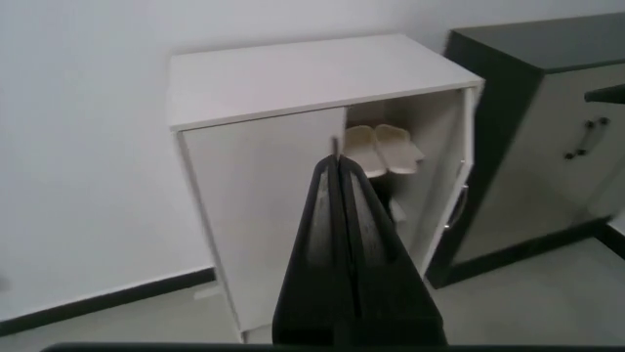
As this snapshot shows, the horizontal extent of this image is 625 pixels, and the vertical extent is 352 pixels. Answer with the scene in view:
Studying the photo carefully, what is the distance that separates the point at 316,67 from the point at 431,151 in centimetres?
30.7

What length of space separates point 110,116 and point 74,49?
0.130 meters

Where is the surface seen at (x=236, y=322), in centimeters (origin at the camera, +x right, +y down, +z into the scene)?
(-17.1, 32.1, 73.1)

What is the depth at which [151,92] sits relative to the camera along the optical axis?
61.6cm

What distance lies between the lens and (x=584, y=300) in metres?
1.088

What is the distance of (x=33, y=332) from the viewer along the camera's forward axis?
2.977 feet

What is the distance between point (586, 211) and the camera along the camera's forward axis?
1065 millimetres

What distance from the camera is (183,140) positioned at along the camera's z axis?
40.2cm

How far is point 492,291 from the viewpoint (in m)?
1.103

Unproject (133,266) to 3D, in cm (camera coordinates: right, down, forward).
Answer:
(-50.2, 23.9, 89.9)

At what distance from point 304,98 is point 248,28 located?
25.7cm

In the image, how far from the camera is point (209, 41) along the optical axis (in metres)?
0.592

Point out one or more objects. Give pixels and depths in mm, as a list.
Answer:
- cabinet (304,83): 477 mm

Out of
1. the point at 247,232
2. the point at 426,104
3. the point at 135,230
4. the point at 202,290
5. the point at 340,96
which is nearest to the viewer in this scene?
the point at 340,96

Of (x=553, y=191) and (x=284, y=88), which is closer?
(x=284, y=88)

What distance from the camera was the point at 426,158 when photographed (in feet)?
2.272

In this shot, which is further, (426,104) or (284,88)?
(426,104)

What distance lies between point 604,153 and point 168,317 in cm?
128.0
